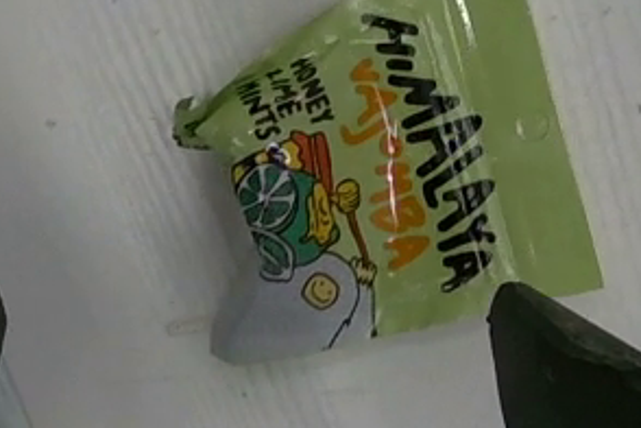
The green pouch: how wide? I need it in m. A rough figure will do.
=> 0.08
